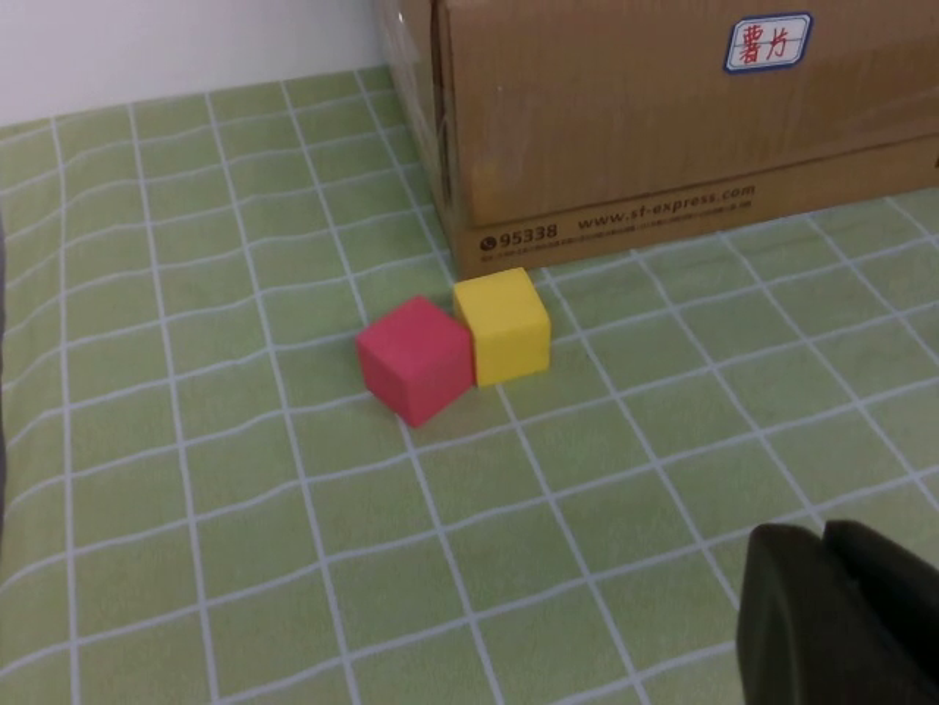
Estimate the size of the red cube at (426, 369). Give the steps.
Real span ≈ 4.9 cm
Endpoints: (386, 317), (451, 402)
Apparent span = √((451 - 386)² + (402 - 317)²) = 107 px
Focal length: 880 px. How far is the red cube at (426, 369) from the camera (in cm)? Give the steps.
Distance from the camera = focal length · real span / apparent span = 880 · 4.9 / 107 = 40.3 cm
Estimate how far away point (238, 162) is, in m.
0.545
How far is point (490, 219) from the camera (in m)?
0.427
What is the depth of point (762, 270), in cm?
46.3
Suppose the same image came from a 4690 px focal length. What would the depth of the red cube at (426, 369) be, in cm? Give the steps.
Distance from the camera = focal length · real span / apparent span = 4690 · 4.9 / 107 = 214.8 cm
